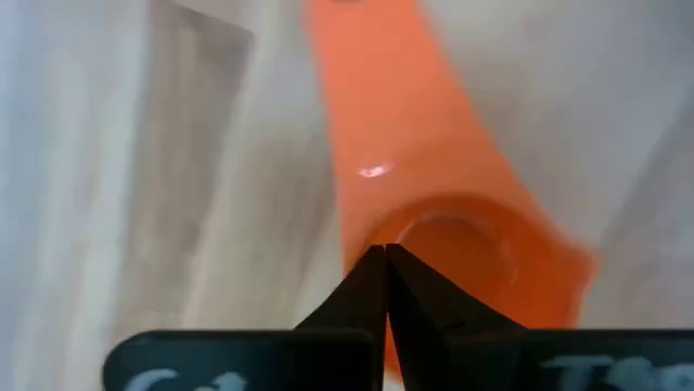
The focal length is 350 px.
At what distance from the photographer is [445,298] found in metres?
0.070

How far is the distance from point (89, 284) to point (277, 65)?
12.2 centimetres

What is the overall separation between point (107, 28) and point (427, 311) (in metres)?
0.141

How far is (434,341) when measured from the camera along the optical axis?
0.061m

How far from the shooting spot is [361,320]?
6.1 cm

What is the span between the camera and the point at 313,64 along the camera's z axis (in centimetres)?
11.6

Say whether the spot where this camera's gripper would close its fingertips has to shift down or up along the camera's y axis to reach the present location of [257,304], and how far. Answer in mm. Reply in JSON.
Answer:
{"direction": "down", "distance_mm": 23}

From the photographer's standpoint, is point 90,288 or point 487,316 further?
point 90,288

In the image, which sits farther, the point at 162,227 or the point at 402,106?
the point at 162,227

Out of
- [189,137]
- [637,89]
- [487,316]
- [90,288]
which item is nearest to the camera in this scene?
[487,316]

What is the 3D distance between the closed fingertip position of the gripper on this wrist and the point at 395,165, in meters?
0.033

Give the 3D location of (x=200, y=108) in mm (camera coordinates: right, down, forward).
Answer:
(-54, -33, 125)

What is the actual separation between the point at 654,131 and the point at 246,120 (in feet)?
0.434

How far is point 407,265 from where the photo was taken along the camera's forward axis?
88 mm

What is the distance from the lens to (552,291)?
0.124 m

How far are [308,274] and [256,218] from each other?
0.094 ft

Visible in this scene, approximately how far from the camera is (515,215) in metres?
0.119

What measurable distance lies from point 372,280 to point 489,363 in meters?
0.038

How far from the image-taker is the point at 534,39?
10.7 cm

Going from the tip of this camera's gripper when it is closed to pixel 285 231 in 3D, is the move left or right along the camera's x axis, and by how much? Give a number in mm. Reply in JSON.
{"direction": "left", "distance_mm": 34}

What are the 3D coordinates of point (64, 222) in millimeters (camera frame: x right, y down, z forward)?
(-117, 9, 143)

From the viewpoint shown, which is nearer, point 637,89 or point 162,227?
point 637,89

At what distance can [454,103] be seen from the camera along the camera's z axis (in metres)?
0.113

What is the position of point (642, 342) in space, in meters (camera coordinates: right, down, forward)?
(0.029, 0.014, 0.035)

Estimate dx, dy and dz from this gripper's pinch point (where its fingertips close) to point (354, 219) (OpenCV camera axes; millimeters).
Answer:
(-9, -12, 17)

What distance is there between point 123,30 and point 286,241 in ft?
0.308

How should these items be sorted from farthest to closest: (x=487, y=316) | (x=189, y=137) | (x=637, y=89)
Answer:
1. (x=189, y=137)
2. (x=637, y=89)
3. (x=487, y=316)
